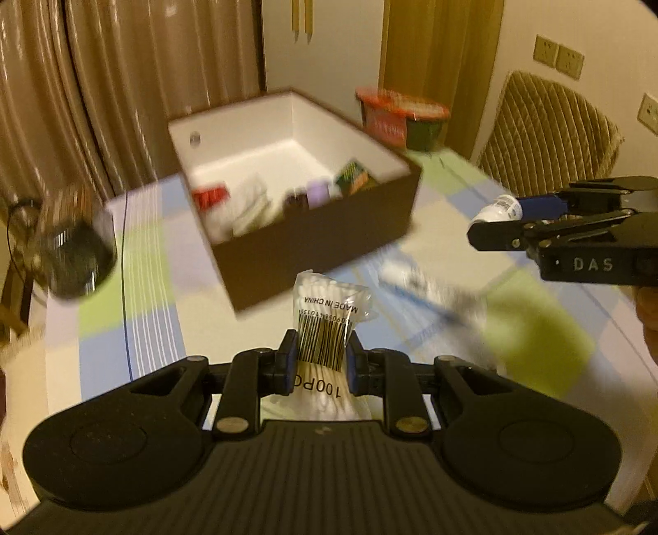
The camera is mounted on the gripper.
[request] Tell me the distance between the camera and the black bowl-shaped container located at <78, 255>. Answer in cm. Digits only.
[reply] 29.8
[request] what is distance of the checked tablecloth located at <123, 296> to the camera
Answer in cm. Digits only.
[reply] 32.6
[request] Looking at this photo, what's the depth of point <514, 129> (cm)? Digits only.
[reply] 73.7
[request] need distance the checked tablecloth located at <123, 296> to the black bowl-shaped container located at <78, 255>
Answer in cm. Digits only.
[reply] 8.3
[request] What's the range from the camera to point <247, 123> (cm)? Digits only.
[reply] 50.0
